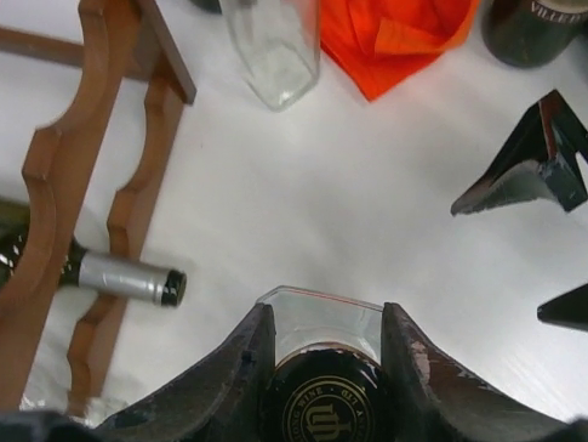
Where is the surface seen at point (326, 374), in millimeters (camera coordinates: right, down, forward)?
(8, 36, 121)

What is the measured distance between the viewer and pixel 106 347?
0.386 meters

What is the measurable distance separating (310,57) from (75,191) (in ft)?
0.663

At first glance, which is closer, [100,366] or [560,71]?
[100,366]

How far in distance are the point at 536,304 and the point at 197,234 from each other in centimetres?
27.3

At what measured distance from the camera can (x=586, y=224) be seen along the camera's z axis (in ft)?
1.337

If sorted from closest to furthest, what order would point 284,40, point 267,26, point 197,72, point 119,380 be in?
1. point 267,26
2. point 284,40
3. point 119,380
4. point 197,72

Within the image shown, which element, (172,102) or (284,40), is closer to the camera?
(284,40)

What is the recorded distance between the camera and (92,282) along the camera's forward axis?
0.368 metres

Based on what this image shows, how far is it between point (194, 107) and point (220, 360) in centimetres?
37.0

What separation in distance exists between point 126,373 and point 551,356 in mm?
324

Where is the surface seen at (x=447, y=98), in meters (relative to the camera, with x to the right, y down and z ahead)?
(0.130, -0.102, 0.437)

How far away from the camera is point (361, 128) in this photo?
1.427 feet

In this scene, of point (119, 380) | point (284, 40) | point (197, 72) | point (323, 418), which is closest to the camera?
point (323, 418)

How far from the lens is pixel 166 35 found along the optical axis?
36.3 centimetres

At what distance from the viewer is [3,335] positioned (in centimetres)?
26.3

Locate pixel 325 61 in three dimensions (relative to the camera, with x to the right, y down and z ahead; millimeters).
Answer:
(28, -135, 451)

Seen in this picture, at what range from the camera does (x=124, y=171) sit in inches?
17.12

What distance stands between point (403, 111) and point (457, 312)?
0.562 ft

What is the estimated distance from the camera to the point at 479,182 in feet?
0.958

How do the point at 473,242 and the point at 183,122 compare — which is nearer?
the point at 473,242

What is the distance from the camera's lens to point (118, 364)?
0.399 meters

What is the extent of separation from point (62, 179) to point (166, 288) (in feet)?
0.367
